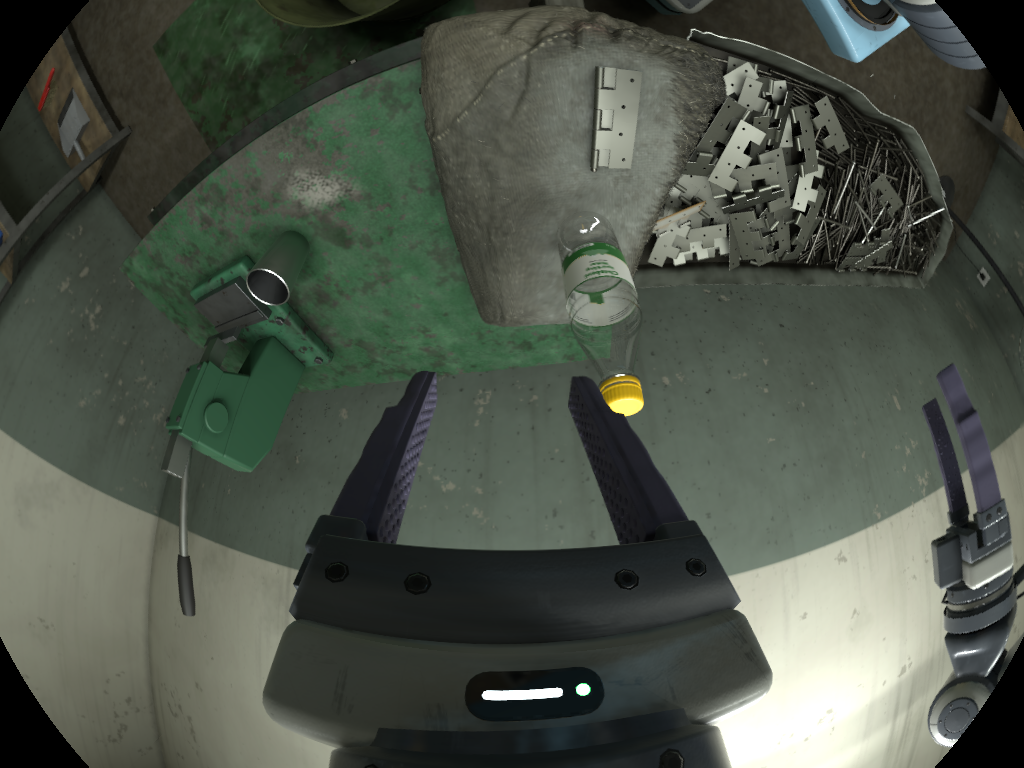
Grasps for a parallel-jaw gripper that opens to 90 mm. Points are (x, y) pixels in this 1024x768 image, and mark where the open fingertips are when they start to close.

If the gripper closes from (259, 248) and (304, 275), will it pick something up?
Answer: Yes

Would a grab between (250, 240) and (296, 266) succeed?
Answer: No

